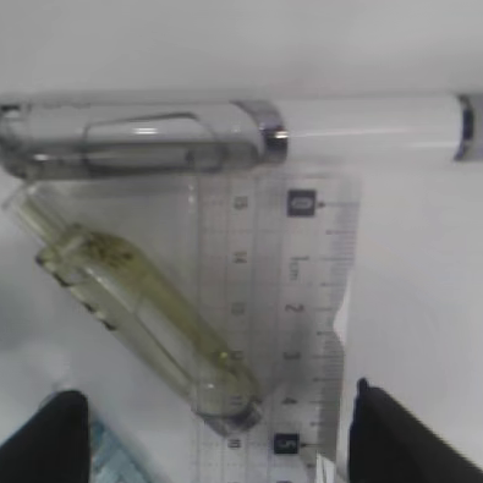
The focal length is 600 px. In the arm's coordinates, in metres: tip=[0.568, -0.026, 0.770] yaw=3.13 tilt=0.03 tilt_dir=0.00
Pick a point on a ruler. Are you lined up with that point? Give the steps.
Ruler: at (276, 231)
Going straight down, the gripper lands at: (219, 425)
Error right in the image ≈ 0.011 m
Error up in the image ≈ 0.038 m
Image right, in the arm's axes = (cos(yaw), sin(yaw)) = (cos(3.13), sin(3.13)) = (-1.000, 0.012)
Image up, in the arm's axes = (-sin(yaw), cos(yaw)) = (-0.012, -1.000)
Move = error right * image right + error up * image up = 0.011 * (-1.000, 0.012) + 0.038 * (-0.012, -1.000) = (-0.011, -0.038) m
Goal = tip + move = (0.568, -0.026) + (-0.011, -0.038) = (0.557, -0.064) m
Length of the move = sqrt((-0.011)^2 + (-0.038)^2) = 0.040 m
Lined up (within 0.02 m)? 0.040 >= 0.02, so no
